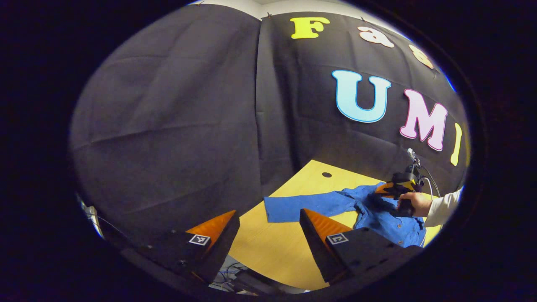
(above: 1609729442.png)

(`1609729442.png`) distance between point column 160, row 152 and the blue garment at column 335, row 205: 80 cm.
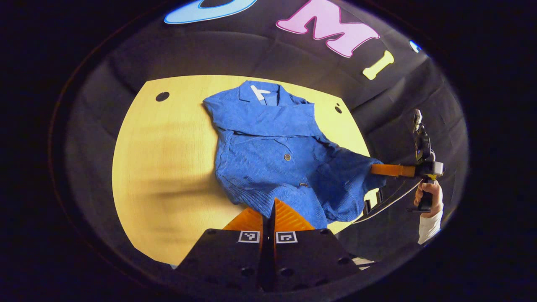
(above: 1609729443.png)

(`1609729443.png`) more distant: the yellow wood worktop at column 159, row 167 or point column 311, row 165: Point column 311, row 165.
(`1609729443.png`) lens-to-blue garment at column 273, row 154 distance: 39 cm.
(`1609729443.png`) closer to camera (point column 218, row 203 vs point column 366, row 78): Point column 218, row 203.
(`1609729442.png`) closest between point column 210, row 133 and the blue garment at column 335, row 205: The blue garment at column 335, row 205.
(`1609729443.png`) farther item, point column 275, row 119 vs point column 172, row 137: Point column 275, row 119.
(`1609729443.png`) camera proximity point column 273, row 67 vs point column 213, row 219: Point column 213, row 219.
